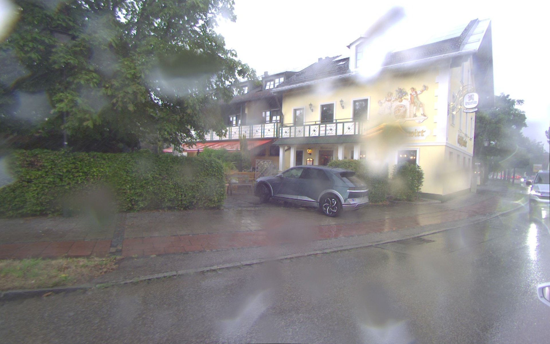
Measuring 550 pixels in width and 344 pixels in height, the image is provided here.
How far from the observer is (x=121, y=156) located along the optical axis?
7689 mm

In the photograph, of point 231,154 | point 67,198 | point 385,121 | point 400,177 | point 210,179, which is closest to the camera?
point 67,198

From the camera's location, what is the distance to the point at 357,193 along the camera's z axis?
30.9 feet

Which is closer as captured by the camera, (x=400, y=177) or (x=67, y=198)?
(x=67, y=198)

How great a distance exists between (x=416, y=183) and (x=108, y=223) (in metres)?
13.3

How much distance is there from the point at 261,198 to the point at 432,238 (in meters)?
9.33

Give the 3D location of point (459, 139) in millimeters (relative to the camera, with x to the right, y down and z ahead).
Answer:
(11741, -2122, 18151)

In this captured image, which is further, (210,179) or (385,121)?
(385,121)

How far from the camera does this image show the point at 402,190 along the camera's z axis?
13463mm

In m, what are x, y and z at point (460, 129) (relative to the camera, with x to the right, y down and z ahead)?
(11.88, -2.79, 18.30)

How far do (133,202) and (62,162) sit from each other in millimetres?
1910

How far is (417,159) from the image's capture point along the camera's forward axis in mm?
14880

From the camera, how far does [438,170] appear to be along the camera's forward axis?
1429cm

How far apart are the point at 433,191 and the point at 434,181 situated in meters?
0.50

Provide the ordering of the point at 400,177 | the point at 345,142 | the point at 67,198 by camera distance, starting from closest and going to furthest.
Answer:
1. the point at 67,198
2. the point at 400,177
3. the point at 345,142

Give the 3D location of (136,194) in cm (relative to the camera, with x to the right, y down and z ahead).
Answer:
(-396, 54, 794)

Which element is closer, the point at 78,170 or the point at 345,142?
the point at 78,170

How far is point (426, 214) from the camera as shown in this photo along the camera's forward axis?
14.6 m

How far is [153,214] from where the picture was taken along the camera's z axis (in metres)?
7.81

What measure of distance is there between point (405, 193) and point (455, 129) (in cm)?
605

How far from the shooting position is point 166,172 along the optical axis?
8307 mm

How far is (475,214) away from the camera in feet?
35.0

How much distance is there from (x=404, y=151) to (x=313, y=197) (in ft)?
26.9
